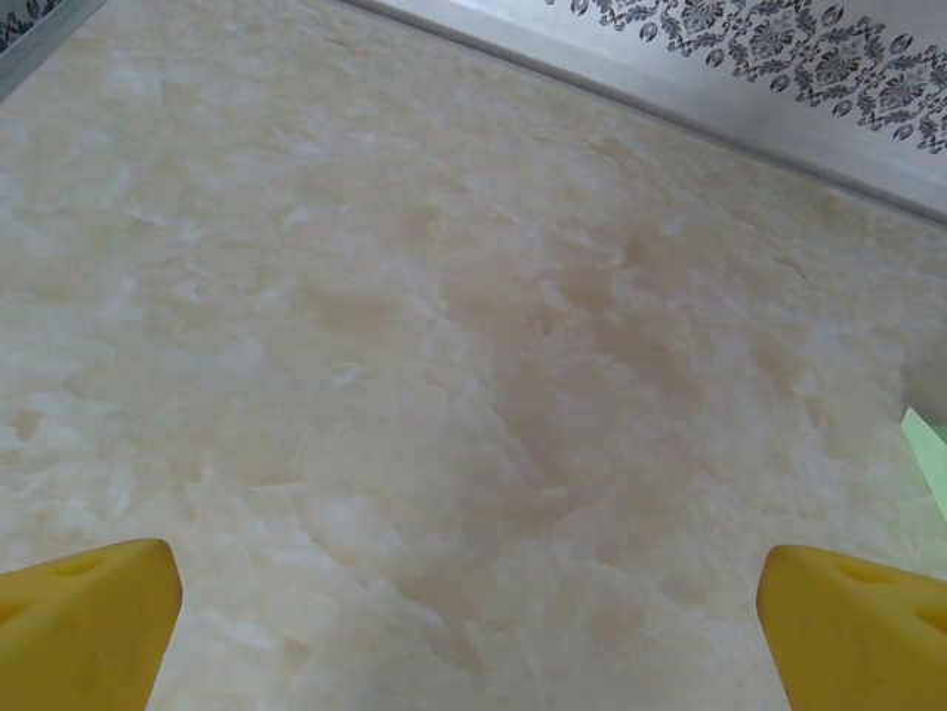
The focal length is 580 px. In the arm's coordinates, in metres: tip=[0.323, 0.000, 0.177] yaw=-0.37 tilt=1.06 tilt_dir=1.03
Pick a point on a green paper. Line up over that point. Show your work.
Green paper: pixel (928, 440)
Spot straight below the gripper: (348, 668)
Gap right in the image ~ 0.335 m
Gap up in the image ~ 0.131 m
Image right, in the arm's axes = (cos(yaw), sin(yaw)) = (cos(-0.37), sin(-0.37)) = (0.932, -0.362)
Image up, in the arm's axes = (-sin(yaw), cos(yaw)) = (0.362, 0.932)
Move = gap right * image right + gap up * image up = 0.335 * (0.932, -0.362) + 0.131 * (0.362, 0.932) = (0.360, 0.001) m
New position = tip + move = (0.323, 0.000) + (0.360, 0.001) = (0.683, 0.001) m
Length of the move = sqrt(0.360**2 + 0.001**2) = 0.360 m
Lined up before the move (within 0.02 m)? 0.360 >= 0.02, so no
